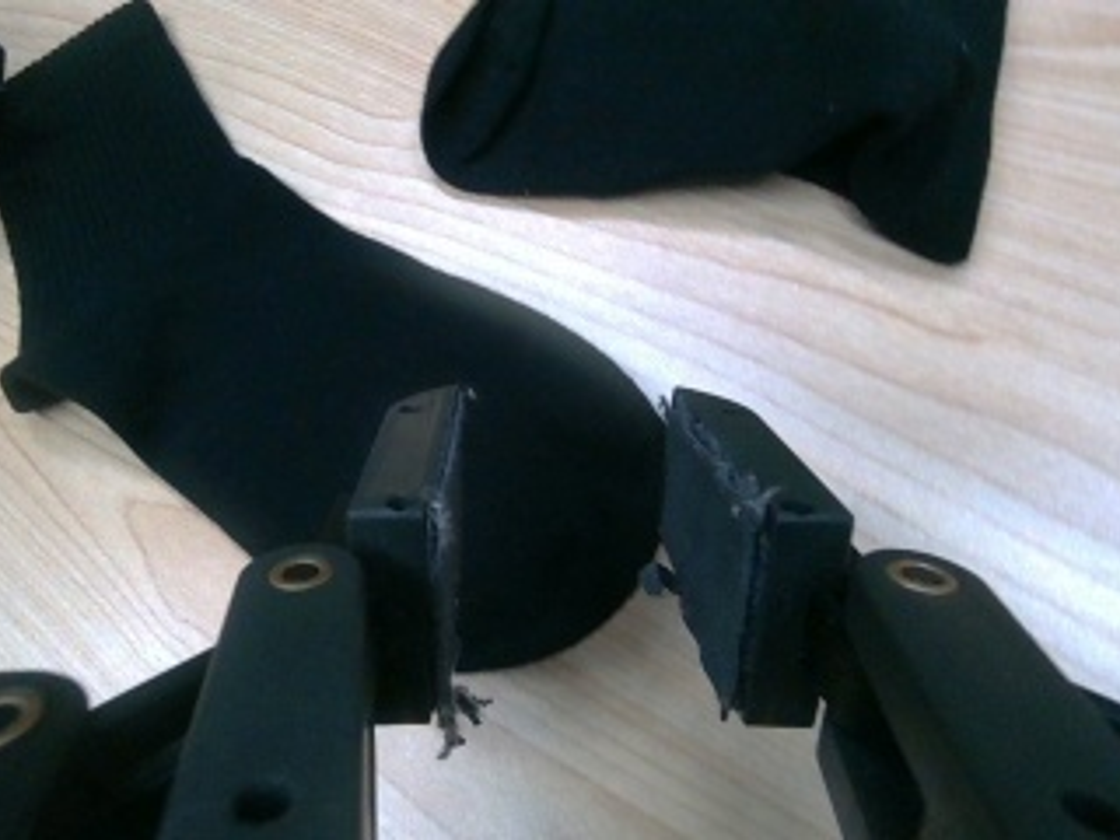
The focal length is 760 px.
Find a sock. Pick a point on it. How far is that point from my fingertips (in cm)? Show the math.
Where the fingertips would meet: at (548, 463), depth ≈ 11.2 cm
Sock: at (600, 96), depth ≈ 19.5 cm
Forward = object depth − fingertip depth = 19.5 − 11.2 = 8.3 cm
Right of the fingertips ≈ 2.0 cm
Down from the fingertips ≈ -9.0 cm
Total distance = √(forward² + right² + down²) = √(8.3² + 2.0² + (-9.0)²) = 12.4 cm
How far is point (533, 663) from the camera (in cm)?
14.3
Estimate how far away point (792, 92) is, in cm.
17.5
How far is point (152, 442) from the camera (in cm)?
18.6
